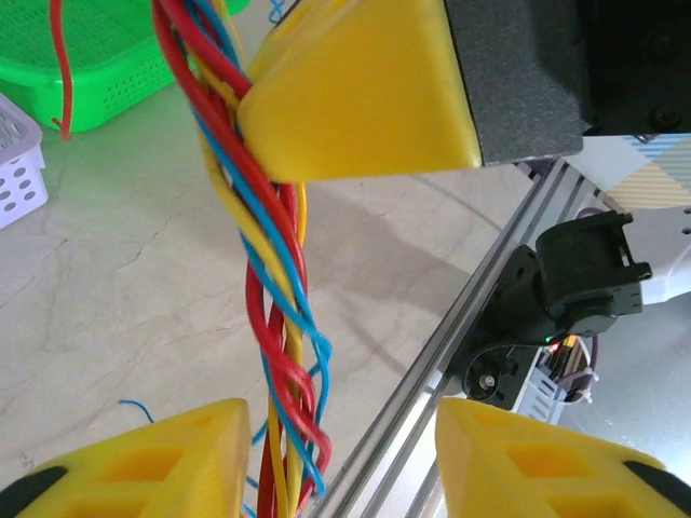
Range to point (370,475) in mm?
330 millimetres or so.
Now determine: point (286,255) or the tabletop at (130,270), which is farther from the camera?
My answer is the tabletop at (130,270).
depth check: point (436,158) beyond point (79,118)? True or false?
false
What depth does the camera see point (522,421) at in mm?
The depth is 77 millimetres.
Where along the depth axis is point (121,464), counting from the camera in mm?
68 millimetres.
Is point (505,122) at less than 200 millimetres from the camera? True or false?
true
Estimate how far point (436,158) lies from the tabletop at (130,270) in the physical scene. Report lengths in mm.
approx 326 millimetres
